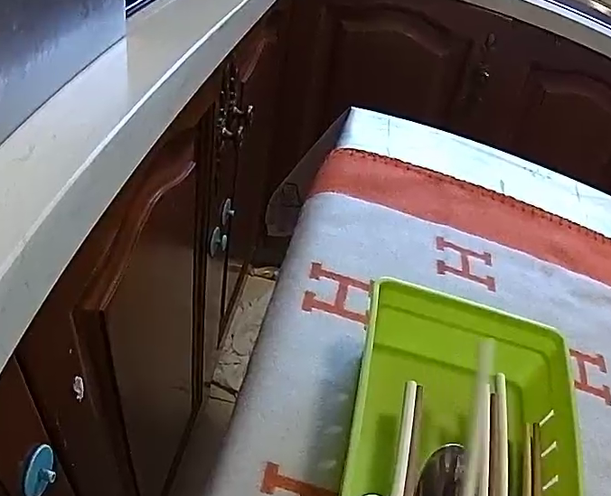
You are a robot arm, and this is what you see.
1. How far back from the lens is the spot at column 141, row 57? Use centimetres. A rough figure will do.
36cm
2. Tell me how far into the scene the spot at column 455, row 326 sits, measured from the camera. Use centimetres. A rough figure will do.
31cm
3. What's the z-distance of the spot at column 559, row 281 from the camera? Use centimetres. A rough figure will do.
41cm
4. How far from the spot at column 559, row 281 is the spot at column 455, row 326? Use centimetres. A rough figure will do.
16cm
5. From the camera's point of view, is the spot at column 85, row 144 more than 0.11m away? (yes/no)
yes
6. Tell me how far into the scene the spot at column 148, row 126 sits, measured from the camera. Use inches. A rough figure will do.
13in
